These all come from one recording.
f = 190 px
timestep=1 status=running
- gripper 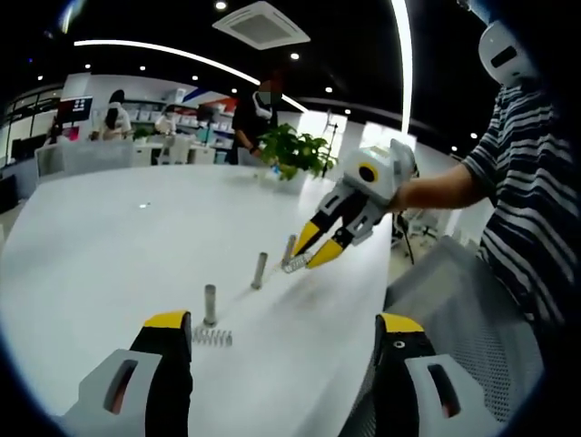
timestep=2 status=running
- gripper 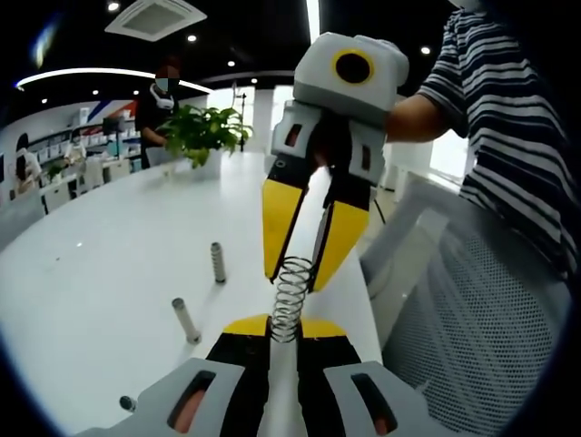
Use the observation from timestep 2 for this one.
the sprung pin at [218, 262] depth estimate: 0.22 m
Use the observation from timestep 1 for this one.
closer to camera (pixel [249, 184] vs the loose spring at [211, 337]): The loose spring at [211, 337]
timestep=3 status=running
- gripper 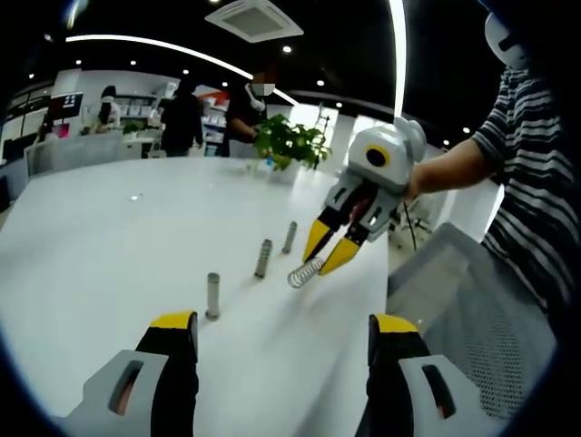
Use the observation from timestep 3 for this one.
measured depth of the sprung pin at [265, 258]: 0.25 m
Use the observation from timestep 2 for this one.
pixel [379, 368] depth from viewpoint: 0.05 m
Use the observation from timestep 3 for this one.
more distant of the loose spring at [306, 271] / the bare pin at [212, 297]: The loose spring
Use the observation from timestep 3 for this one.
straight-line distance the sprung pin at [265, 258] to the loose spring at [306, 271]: 0.08 m
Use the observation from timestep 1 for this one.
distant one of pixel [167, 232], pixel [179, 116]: Pixel [179, 116]
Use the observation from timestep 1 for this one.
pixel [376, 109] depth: 3.73 m
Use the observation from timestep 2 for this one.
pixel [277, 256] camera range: 0.09 m
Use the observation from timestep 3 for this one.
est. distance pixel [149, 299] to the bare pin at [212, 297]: 0.09 m
